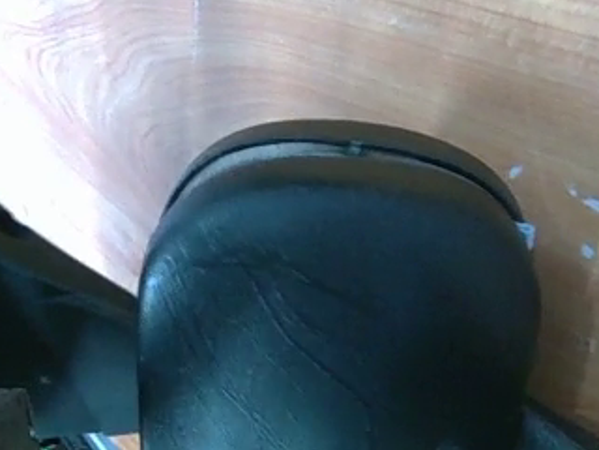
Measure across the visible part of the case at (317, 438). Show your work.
Actual size ≈ 6.2 cm
Opposite edges: (141, 438), (519, 438)
Size in the image = 519 − 141 = 378 px
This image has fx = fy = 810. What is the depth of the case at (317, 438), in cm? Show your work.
Distance = focal length × actual size ÷ size in the image = 810 × 6.2 ÷ 378 = 13.3 cm
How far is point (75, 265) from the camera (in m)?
0.19
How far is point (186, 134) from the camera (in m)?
0.23
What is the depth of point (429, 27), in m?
0.14
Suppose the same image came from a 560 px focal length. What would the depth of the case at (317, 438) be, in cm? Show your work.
Distance = focal length × actual size ÷ size in the image = 560 × 6.2 ÷ 378 = 9.2 cm
